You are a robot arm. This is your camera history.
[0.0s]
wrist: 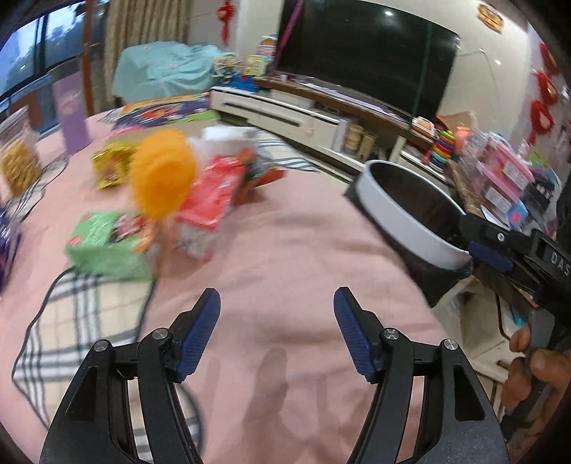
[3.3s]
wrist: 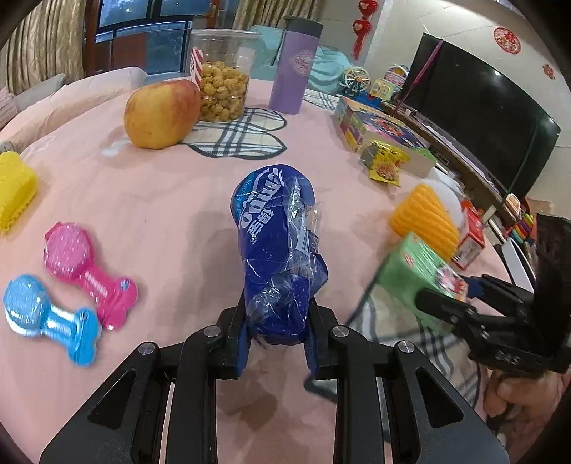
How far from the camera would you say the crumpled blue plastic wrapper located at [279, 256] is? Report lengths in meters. 0.097 m
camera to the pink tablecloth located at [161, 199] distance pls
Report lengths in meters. 0.167 m
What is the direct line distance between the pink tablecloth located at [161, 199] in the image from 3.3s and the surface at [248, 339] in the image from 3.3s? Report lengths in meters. 0.139 m
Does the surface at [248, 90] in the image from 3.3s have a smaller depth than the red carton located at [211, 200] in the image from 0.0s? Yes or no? no
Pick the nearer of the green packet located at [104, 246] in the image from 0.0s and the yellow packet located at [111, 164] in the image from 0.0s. the green packet
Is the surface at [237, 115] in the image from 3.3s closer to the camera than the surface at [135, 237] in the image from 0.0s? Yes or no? no
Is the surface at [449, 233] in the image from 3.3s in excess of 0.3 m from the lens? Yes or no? no
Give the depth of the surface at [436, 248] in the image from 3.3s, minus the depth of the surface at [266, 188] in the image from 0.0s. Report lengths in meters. -0.095 m
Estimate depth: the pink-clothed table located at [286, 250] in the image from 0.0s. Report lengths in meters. 0.198 m
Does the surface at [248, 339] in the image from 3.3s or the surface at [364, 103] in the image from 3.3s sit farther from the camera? the surface at [364, 103] in the image from 3.3s
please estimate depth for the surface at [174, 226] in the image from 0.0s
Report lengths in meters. 0.151 m
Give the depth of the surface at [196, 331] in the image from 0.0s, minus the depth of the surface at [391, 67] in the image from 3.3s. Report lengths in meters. -1.242 m
